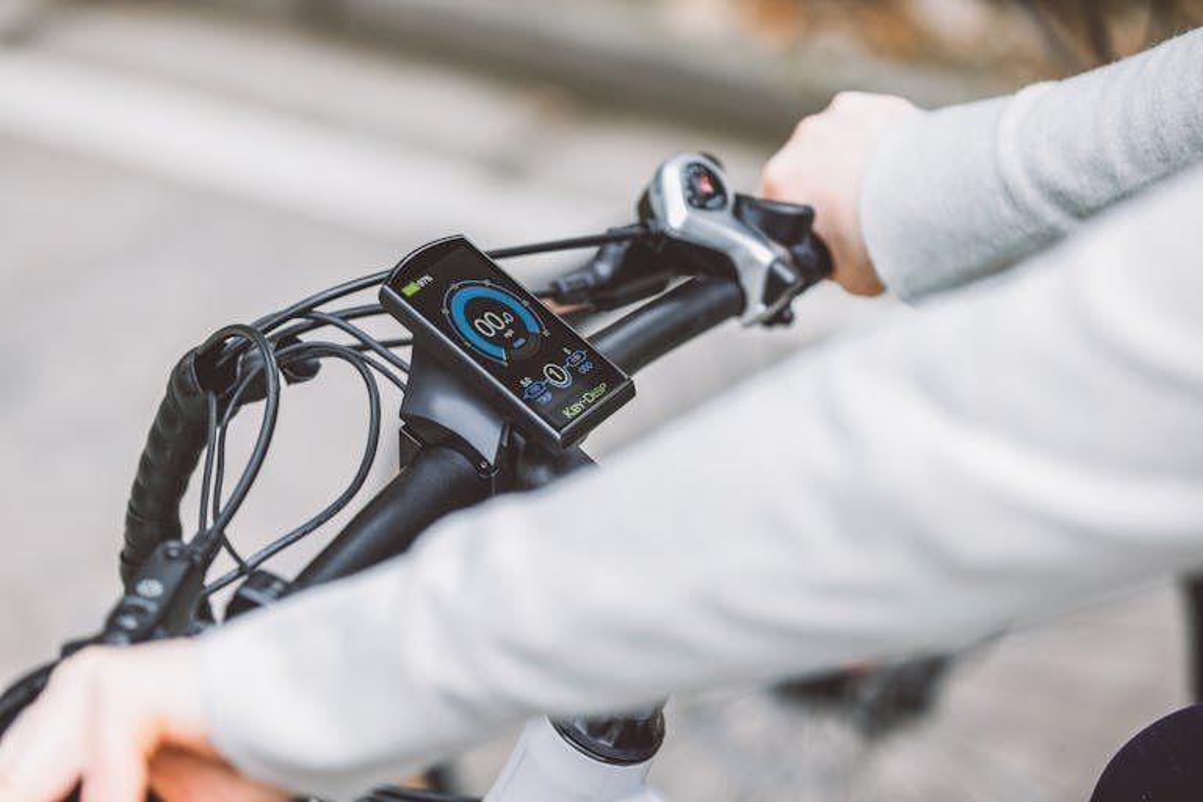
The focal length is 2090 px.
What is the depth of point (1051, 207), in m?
0.838
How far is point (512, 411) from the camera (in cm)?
73.2
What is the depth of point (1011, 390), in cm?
57.5
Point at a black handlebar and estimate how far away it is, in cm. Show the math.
Location: (464, 481)
Endpoints: (298, 588), (733, 284)
Span in the image = sqrt((733 - 298)^2 + (588 - 284)^2) = 531 px
Physical span ≈ 18.7 cm
Depth = focal length * physical span / span in the image = 2090 * 18.7 / 531 = 73.6 cm
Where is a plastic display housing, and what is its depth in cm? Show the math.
Location: (503, 343)
Endpoints: (400, 262), (603, 419)
Span in the image = sqrt((603 - 400)^2 + (419 - 262)^2) = 257 px
Physical span ≈ 9.2 cm
Depth = focal length * physical span / span in the image = 2090 * 9.2 / 257 = 74.8 cm
